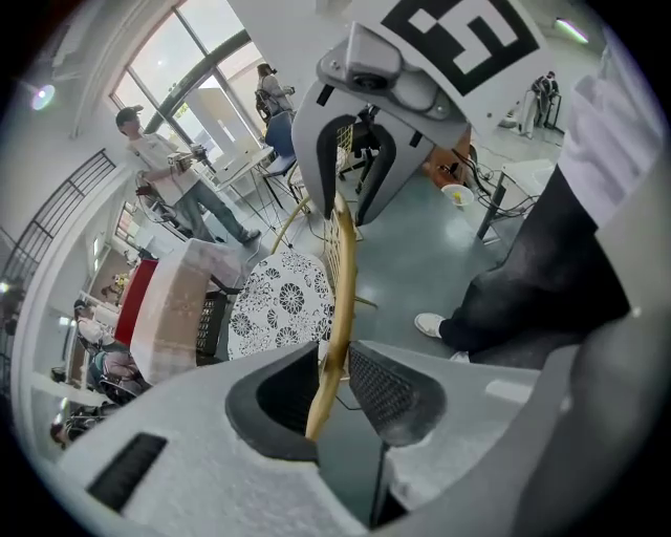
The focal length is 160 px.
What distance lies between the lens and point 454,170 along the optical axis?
4.001ft

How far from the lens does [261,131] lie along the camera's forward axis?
2.699 metres

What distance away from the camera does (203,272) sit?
0.601m

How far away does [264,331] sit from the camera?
440 mm

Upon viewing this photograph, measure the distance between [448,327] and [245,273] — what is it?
1033 mm

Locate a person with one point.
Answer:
(173, 173)

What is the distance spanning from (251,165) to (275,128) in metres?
0.852

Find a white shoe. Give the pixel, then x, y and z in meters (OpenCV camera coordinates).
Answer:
(431, 325), at (0.424, 0.267, 0.615)

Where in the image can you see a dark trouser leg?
[556,283]

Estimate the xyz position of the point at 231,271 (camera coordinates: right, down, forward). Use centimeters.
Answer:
(-56.4, 3.1, 76.6)

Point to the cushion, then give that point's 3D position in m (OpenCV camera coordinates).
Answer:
(280, 304), at (-0.170, 0.121, 0.466)

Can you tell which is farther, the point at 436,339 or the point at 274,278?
the point at 436,339

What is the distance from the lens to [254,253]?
4.788ft

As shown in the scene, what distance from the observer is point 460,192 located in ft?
3.284

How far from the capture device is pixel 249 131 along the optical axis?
2431mm

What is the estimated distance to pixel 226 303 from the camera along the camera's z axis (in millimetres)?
806

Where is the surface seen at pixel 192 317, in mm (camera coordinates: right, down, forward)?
(-599, 217, 512)

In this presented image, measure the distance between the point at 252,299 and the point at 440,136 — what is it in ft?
1.959

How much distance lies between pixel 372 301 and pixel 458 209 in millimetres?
885

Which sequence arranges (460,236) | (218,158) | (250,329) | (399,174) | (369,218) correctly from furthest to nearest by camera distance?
(218,158), (460,236), (250,329), (369,218), (399,174)

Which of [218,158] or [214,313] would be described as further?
[218,158]
